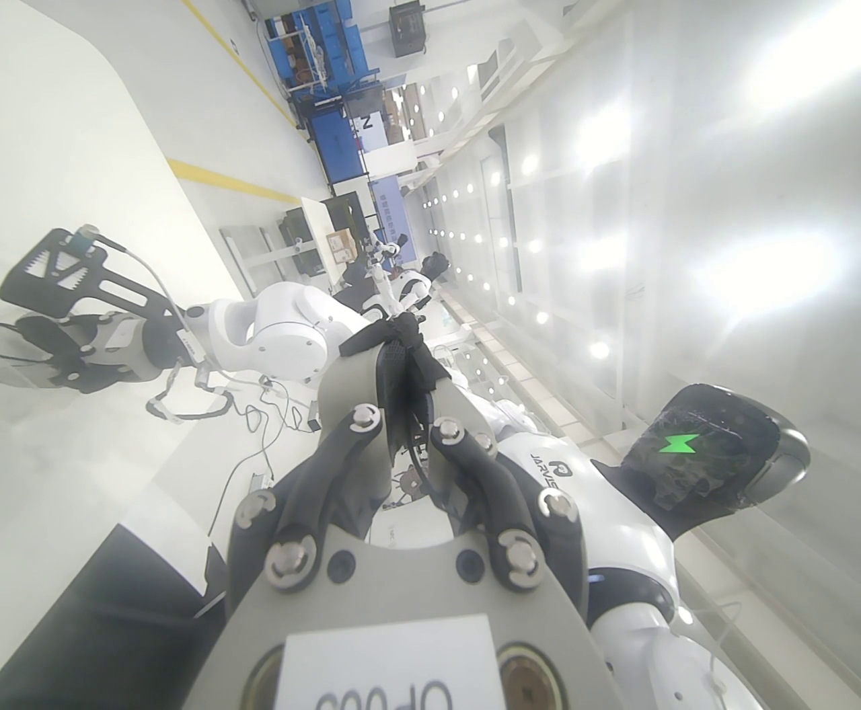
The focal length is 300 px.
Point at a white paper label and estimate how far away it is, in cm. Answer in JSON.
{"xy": [438, 664], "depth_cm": 4.9}
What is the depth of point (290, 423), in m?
2.049
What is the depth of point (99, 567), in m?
0.581
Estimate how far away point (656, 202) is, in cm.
365.2
